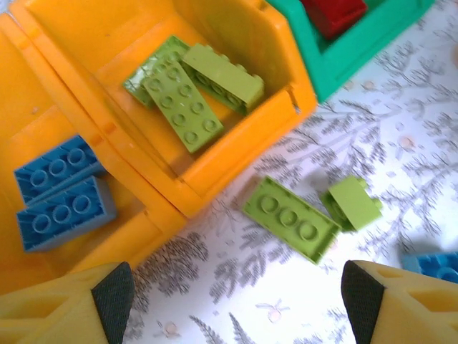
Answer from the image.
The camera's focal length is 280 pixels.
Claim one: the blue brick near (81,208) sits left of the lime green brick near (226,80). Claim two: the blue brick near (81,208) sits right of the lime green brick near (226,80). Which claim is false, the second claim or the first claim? The second claim.
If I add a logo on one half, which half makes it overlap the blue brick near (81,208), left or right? Left.
